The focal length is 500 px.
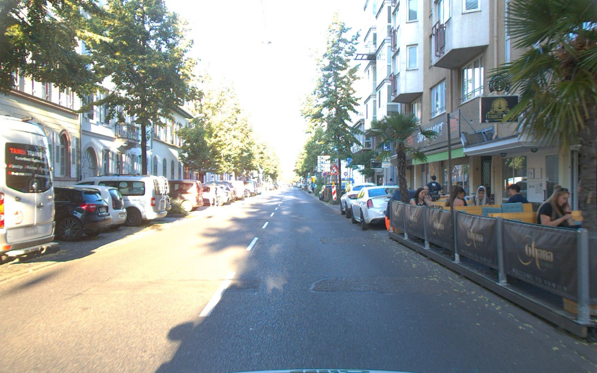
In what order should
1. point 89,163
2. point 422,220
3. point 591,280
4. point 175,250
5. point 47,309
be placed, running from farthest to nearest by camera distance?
point 89,163, point 175,250, point 422,220, point 47,309, point 591,280

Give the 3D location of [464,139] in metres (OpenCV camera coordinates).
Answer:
(6.08, -1.59, 18.91)

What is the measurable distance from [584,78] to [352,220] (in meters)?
17.8

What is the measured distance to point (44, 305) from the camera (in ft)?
21.6

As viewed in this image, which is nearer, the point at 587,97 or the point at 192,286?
the point at 587,97

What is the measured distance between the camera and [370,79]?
42.8 m

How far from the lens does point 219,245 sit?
505 inches

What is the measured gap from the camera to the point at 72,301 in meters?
6.75

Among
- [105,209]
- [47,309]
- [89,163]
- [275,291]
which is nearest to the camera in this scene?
[47,309]

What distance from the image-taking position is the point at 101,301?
6710 millimetres

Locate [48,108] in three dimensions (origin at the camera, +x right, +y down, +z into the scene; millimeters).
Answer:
(-12551, -3509, 24676)

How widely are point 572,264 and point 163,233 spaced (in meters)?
13.6

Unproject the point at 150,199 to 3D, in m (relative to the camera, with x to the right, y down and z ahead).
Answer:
(-5.71, 0.56, 18.80)

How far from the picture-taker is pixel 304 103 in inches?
1641

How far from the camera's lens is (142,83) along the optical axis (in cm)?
2664

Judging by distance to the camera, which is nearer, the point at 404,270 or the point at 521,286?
the point at 521,286

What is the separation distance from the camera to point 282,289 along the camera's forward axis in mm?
7479

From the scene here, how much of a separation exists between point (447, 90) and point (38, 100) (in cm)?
1964

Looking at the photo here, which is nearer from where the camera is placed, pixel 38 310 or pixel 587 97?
pixel 587 97

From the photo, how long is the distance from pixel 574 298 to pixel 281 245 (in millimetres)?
8324

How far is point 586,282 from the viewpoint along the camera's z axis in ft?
16.5

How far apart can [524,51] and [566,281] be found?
270cm

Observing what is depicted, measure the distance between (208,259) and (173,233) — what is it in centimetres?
655
